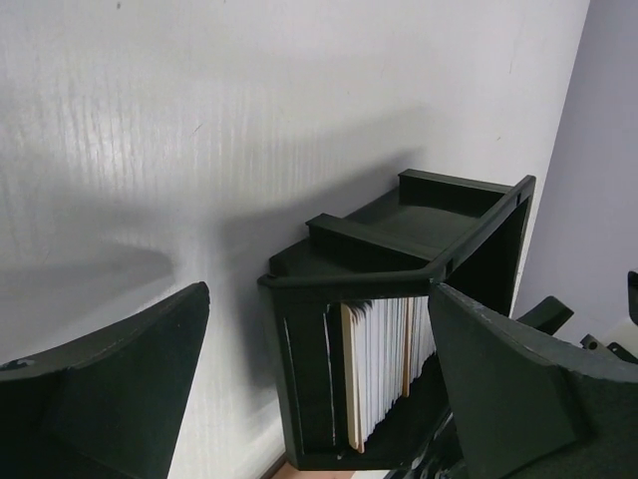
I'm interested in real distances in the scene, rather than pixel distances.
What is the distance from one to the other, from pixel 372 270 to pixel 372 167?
0.285 ft

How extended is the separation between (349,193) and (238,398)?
0.13 metres

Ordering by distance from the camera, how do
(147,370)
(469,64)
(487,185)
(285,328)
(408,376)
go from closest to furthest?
(147,370) → (285,328) → (408,376) → (487,185) → (469,64)

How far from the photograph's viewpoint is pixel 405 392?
215 millimetres

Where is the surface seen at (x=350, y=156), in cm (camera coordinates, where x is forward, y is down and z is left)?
(22.3, -4.9, -1.9)

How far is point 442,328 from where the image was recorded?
0.432ft

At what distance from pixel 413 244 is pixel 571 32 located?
1.757 ft

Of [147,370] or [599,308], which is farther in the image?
[599,308]

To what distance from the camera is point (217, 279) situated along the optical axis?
0.17 metres

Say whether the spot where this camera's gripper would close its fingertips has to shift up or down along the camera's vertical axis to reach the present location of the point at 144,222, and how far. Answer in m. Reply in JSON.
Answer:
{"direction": "up", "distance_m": 0.025}

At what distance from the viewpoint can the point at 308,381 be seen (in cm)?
18.0

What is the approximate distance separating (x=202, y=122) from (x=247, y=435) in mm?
171

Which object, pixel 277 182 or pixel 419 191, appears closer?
pixel 277 182

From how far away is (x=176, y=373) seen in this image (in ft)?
0.38

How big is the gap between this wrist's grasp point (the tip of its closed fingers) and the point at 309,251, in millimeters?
51

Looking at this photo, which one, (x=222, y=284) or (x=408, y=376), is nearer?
(x=222, y=284)

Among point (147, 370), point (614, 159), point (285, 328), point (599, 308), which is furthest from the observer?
point (599, 308)

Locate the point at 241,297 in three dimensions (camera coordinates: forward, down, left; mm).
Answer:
(188, 26, 36)

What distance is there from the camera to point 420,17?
0.776 ft

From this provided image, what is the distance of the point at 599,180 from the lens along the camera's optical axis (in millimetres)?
629

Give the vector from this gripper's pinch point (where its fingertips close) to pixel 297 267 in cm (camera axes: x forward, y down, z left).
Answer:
(3.7, -0.6, 0.8)

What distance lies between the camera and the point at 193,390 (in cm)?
18.0

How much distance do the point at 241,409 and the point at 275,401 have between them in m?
0.03

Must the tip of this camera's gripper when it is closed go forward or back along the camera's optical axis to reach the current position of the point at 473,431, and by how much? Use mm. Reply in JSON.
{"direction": "back", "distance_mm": 44}

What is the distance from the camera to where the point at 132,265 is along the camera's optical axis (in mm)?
141

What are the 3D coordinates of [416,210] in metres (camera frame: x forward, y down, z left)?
(0.236, -0.020, -0.060)

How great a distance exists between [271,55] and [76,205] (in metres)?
0.10
